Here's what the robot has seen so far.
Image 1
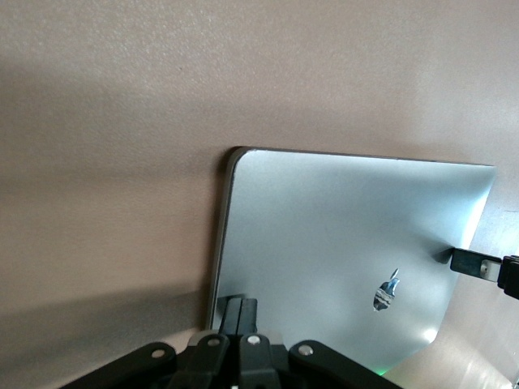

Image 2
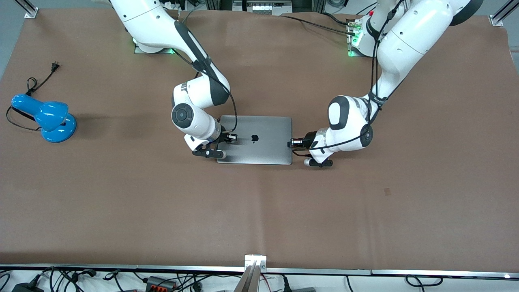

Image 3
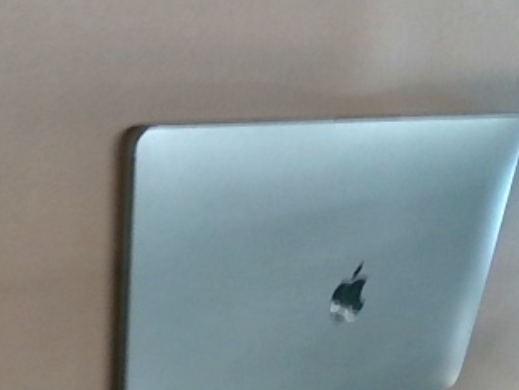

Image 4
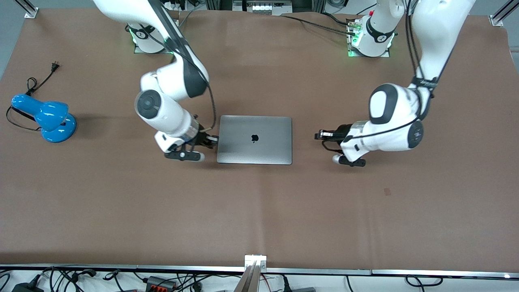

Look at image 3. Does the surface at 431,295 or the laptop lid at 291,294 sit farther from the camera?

the surface at 431,295

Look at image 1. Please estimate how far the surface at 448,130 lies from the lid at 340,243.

around 5.6 inches

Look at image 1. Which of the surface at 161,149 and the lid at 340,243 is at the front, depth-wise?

the surface at 161,149

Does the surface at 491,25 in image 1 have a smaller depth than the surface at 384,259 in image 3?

yes

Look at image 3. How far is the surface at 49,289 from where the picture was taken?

around 11.3 inches

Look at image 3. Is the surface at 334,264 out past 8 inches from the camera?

yes

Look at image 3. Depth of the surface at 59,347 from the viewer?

around 11.7 inches

